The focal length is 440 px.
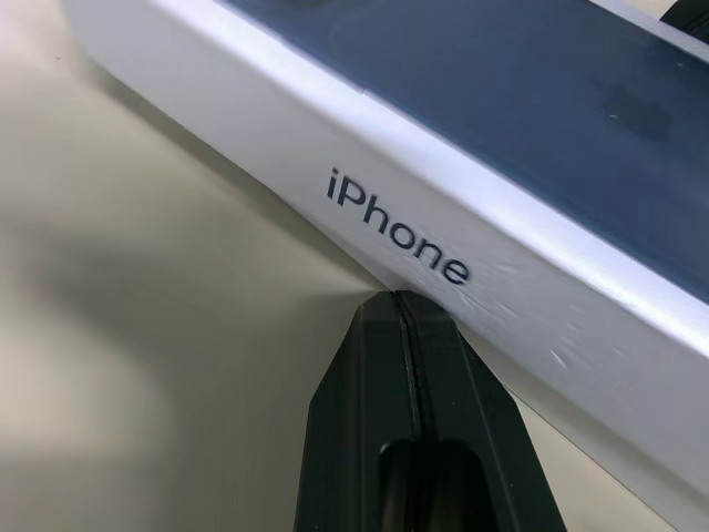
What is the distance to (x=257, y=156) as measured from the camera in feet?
0.290

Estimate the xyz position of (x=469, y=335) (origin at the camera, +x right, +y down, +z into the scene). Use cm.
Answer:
(2.2, 1.3, 8.4)

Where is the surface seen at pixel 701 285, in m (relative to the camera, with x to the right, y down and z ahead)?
(0.067, 0.003, 0.083)

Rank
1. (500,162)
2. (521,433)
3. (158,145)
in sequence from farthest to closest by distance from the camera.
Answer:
1. (158,145)
2. (500,162)
3. (521,433)

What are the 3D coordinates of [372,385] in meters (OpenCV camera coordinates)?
(0.003, 0.017, 0.062)

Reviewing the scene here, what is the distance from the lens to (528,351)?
76mm

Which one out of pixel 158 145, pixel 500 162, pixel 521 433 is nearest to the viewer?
pixel 521 433

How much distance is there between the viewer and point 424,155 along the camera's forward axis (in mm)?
69

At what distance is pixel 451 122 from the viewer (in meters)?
0.084

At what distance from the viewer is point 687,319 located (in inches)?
2.41

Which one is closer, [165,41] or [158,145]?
[165,41]

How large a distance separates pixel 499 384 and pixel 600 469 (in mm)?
49

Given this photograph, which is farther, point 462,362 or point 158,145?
point 158,145

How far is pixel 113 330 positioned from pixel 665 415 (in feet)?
0.343

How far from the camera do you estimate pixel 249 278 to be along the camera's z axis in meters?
0.103

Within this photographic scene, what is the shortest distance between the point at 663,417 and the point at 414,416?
0.043 m

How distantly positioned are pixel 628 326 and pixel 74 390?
0.099 metres

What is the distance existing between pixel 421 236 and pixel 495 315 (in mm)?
19

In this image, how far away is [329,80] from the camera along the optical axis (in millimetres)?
74

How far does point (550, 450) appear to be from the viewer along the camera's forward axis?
9.5 cm

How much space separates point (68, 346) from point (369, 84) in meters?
0.081

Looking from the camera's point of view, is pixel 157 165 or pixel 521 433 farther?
pixel 157 165

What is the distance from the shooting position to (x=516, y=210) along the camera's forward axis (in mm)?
66
